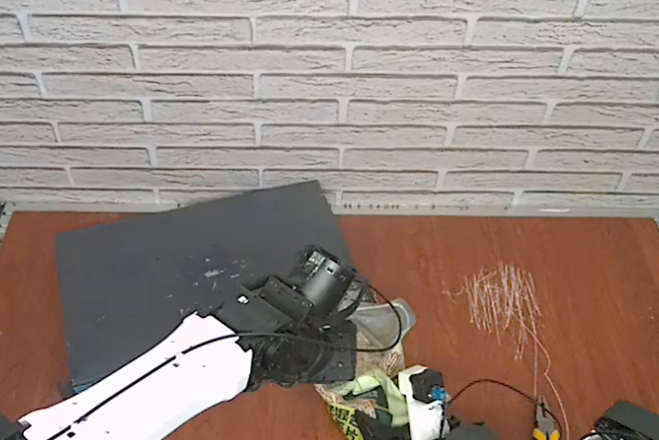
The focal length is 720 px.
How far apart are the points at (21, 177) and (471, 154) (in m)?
0.753
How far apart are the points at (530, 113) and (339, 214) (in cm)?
34.9
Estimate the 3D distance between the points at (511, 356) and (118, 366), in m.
0.682
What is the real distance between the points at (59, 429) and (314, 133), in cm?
77.4
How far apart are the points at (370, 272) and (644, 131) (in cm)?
49.3
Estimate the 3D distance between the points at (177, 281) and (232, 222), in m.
0.184
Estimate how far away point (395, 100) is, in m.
1.102
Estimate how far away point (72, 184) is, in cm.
123.3
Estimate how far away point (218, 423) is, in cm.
98.1
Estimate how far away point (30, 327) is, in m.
1.078
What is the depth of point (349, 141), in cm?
116.9
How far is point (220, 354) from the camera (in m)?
0.574
